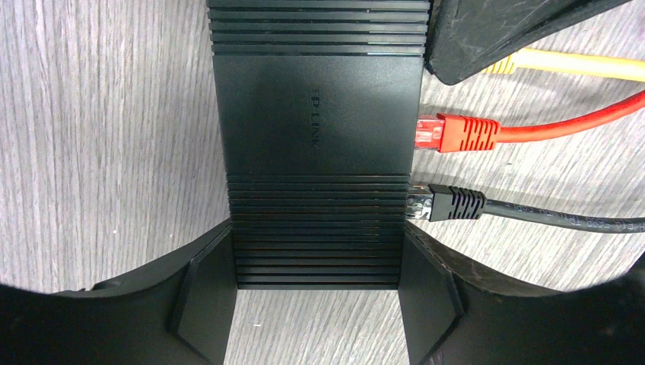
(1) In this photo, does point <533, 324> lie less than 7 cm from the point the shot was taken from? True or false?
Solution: true
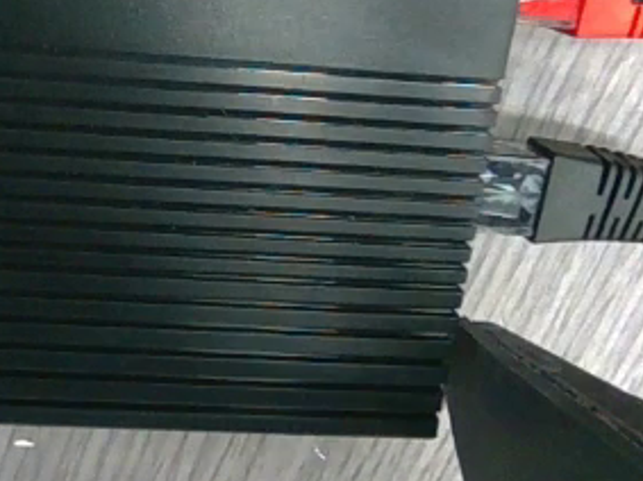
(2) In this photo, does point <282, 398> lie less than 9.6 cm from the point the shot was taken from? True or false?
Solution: false
